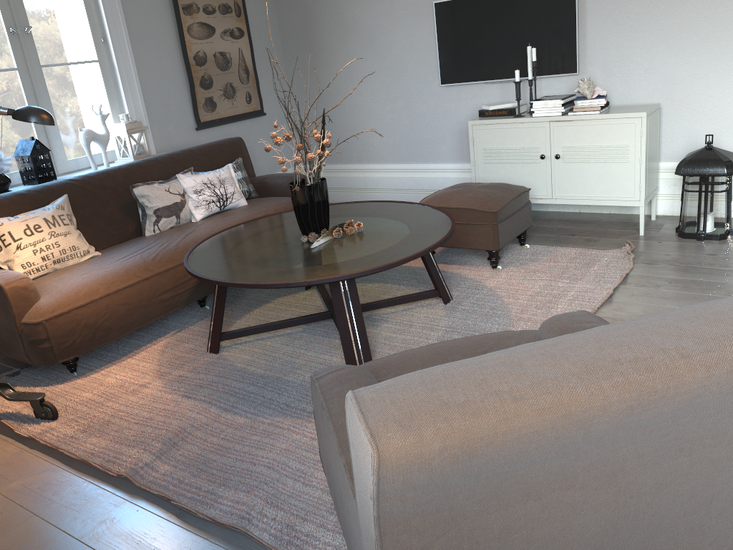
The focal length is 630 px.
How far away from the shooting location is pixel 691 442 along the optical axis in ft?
3.61

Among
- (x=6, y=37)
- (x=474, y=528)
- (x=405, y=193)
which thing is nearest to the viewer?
(x=474, y=528)

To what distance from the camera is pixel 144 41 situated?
4.56 metres

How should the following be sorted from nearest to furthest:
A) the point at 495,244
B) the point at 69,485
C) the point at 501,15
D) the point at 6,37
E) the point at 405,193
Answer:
1. the point at 69,485
2. the point at 495,244
3. the point at 6,37
4. the point at 501,15
5. the point at 405,193

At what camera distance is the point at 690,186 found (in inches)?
146

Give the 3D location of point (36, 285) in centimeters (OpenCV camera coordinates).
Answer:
(-161, 7, 309)

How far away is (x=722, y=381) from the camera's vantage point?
102cm

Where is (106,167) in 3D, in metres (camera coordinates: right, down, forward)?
(-1.73, -0.69, 4.23)

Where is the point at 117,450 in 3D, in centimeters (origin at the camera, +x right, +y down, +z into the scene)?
(-91, 66, 232)

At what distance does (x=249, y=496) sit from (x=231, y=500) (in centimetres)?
6

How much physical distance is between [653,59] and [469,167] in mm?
1503

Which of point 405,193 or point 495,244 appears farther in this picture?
point 405,193

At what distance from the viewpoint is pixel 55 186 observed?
3.53m

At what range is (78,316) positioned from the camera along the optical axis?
9.55 feet

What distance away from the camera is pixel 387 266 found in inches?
99.4

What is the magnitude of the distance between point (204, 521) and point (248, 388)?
75 centimetres

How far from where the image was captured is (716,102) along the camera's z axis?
394cm

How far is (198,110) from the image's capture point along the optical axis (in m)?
4.98

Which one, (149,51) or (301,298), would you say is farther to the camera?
(149,51)

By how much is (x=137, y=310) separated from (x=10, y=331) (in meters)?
0.56

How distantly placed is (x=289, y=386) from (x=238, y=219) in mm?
1485

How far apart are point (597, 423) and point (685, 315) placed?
29 cm

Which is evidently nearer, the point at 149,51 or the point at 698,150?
the point at 698,150
